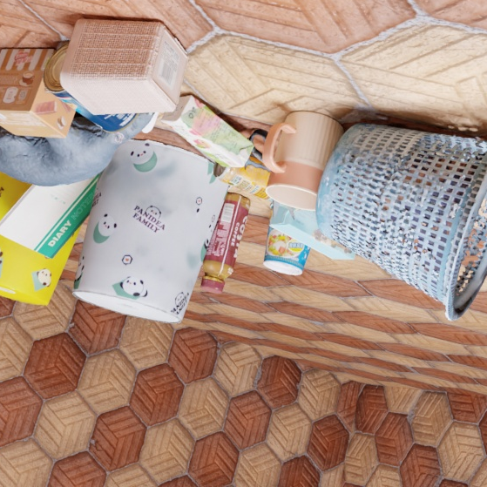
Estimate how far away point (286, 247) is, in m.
1.362
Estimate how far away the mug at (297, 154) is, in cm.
101.7
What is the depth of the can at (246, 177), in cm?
121.1
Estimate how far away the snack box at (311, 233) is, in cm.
132.9
